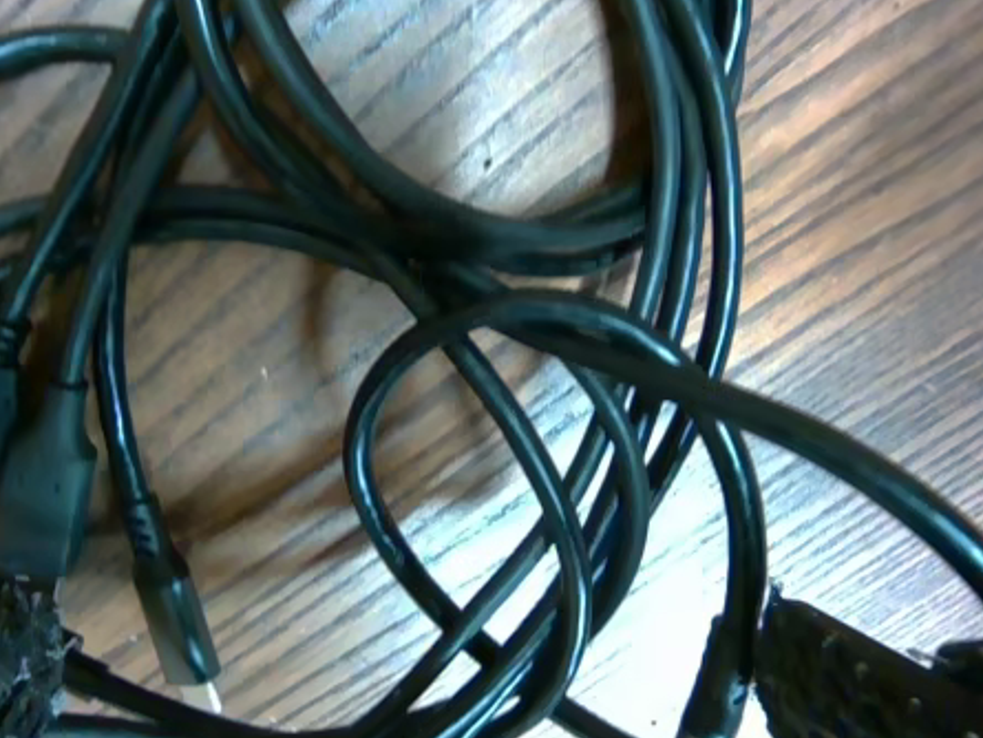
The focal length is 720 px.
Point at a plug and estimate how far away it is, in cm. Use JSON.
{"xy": [49, 469], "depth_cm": 11.9}
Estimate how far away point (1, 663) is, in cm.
8.1
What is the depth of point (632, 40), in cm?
12.1
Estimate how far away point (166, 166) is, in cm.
11.1
